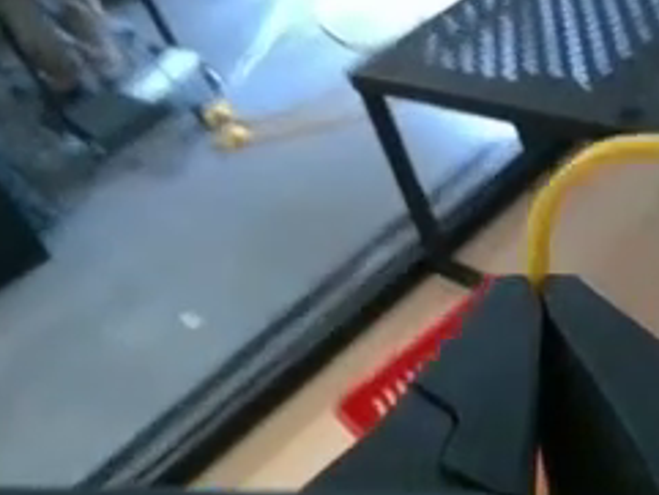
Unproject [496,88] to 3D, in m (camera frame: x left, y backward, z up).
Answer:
(-0.081, -0.419, 0.077)

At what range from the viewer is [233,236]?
8.256ft

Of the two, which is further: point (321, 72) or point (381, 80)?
point (321, 72)

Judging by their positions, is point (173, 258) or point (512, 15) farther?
point (173, 258)

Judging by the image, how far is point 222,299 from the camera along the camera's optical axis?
228.2 cm

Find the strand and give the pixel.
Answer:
[542,231]

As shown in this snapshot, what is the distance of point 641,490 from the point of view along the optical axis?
6.4cm

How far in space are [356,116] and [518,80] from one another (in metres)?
2.420

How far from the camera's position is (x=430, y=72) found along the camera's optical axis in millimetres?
465

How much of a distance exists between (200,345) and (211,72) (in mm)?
1644

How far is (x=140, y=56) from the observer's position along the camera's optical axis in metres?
3.689

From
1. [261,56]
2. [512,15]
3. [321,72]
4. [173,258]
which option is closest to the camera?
[512,15]

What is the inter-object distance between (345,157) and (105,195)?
0.946 m

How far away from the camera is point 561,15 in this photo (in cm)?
45.8

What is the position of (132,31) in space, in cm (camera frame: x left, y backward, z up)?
(82.3, -383.1, 92.4)

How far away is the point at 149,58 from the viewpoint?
11.956 ft

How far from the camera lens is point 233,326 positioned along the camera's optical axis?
217.0cm

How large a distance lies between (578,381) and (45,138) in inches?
144.85
